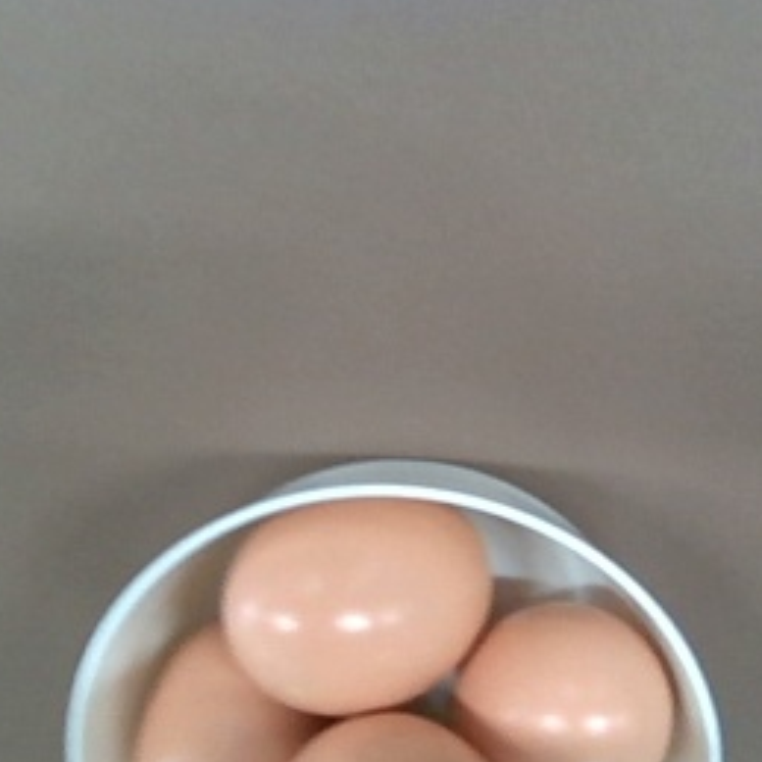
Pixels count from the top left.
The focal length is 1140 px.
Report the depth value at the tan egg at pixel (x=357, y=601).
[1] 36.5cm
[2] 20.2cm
[2] 20.2cm
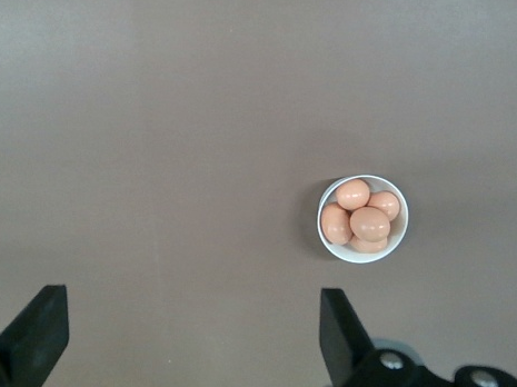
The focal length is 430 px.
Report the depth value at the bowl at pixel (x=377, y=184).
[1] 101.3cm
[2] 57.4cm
[2] 57.4cm
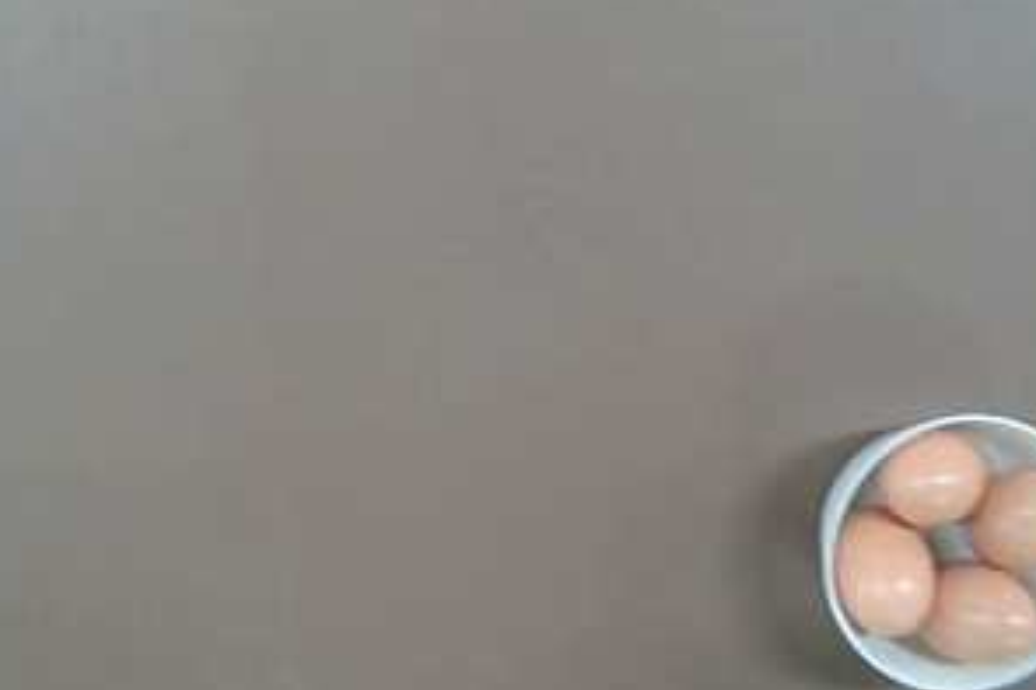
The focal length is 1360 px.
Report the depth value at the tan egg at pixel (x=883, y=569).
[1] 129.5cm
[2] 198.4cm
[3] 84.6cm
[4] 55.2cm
[4] 55.2cm
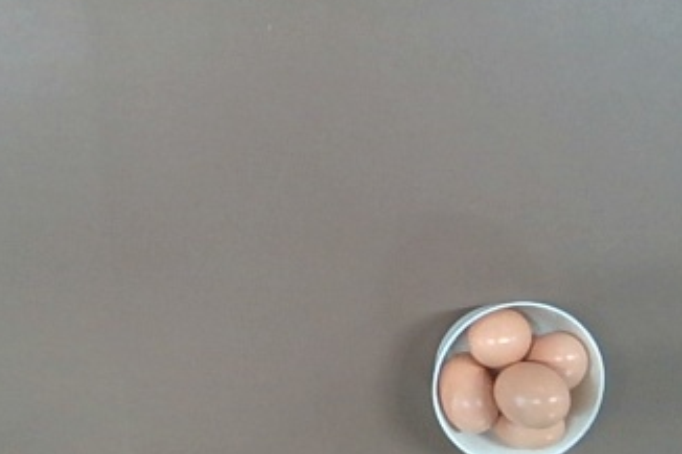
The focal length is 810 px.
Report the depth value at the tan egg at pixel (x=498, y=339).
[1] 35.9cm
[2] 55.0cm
[2] 55.0cm
